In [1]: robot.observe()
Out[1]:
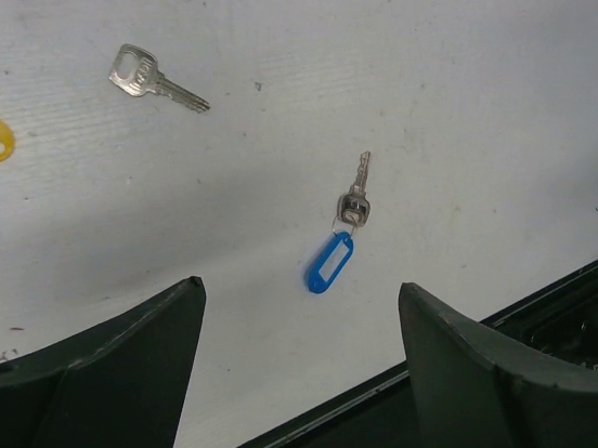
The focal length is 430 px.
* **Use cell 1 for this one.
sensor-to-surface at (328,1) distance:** 27.6 cm.
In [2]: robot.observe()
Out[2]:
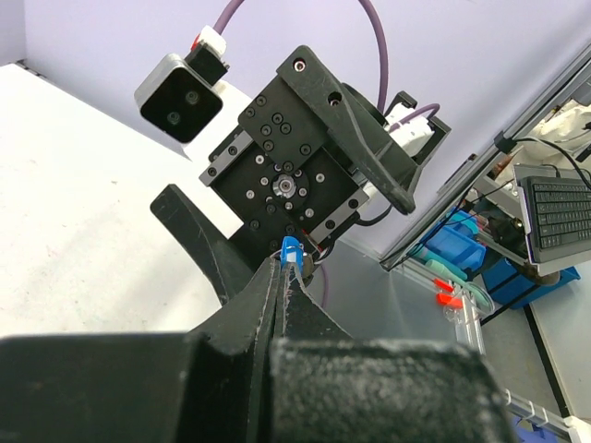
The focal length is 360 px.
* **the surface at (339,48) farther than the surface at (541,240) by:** 10.1 cm.
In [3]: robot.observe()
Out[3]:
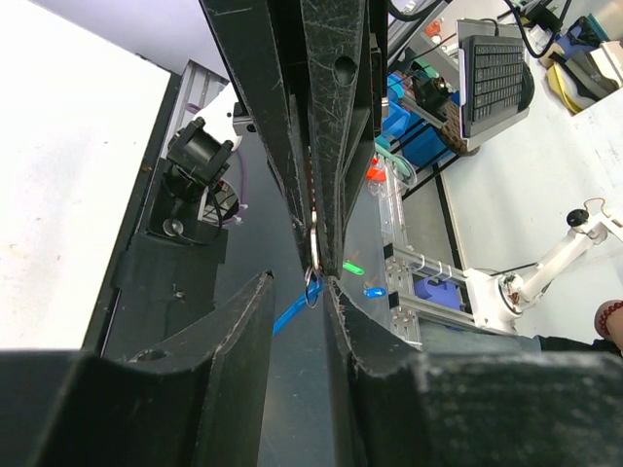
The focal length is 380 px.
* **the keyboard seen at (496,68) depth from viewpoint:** 64.1 cm.
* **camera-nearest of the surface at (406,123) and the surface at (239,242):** The surface at (239,242).
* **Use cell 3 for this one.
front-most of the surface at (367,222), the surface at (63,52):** The surface at (63,52).
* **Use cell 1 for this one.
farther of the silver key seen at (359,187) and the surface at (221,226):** The silver key seen at (359,187).
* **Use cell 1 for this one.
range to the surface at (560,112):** 39.5 cm.
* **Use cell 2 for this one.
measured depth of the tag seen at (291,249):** 15.4 cm.
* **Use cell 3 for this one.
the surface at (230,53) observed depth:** 13.2 cm.
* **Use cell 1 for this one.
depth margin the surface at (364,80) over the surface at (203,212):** 4.4 cm.
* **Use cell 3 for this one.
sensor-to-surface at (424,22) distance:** 64.1 cm.
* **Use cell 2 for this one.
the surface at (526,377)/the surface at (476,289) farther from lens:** The surface at (526,377).
